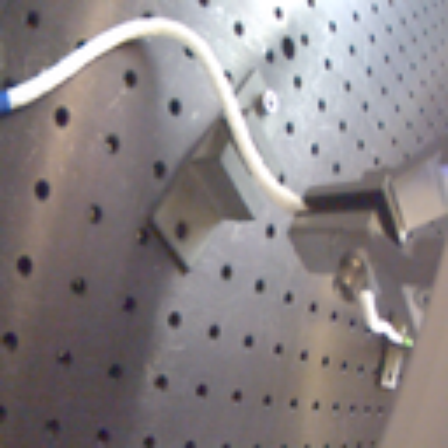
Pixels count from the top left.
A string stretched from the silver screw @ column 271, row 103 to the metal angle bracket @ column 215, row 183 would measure 0.06 m.
